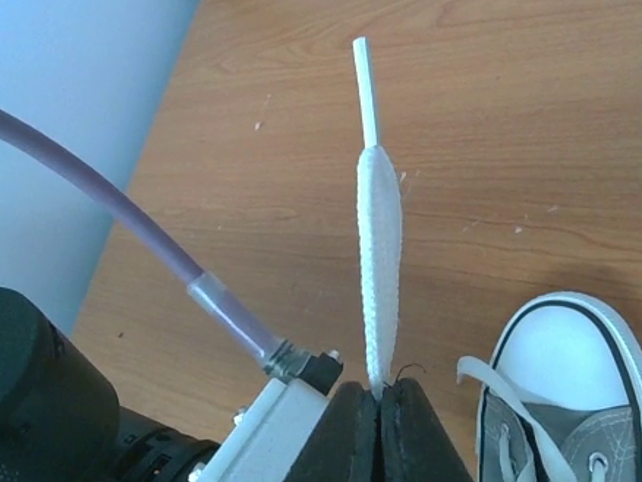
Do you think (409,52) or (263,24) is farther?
(263,24)

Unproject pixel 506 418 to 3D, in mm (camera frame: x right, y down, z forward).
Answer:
(90, 86, 276)

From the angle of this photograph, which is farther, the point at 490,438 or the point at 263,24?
the point at 263,24

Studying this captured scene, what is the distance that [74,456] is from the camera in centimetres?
20.2

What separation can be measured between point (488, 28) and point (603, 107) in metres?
0.12

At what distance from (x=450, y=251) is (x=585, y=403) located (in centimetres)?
14.6

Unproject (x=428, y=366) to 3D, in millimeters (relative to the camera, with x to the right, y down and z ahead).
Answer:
(68, 79, 361)

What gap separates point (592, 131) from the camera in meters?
0.33

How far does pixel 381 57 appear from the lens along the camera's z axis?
0.48 metres

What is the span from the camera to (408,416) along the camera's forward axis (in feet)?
0.25

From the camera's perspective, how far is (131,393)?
0.57 m

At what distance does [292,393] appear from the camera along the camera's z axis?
16.4 cm

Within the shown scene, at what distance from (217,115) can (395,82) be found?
244 mm

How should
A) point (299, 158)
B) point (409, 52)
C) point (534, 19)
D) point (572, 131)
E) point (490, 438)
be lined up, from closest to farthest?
point (490, 438)
point (572, 131)
point (534, 19)
point (409, 52)
point (299, 158)

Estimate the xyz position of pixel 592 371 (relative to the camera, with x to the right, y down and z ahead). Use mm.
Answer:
(123, 59, 254)

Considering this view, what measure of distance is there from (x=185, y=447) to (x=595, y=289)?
8.71 inches

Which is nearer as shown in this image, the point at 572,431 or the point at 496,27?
the point at 572,431

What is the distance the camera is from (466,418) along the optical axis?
0.33 meters

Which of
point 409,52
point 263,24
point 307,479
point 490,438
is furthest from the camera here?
point 263,24

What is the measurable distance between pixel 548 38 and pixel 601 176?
4.49 inches

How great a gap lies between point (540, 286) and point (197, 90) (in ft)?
1.63

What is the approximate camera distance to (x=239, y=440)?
0.508 ft

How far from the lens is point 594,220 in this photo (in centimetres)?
31.5
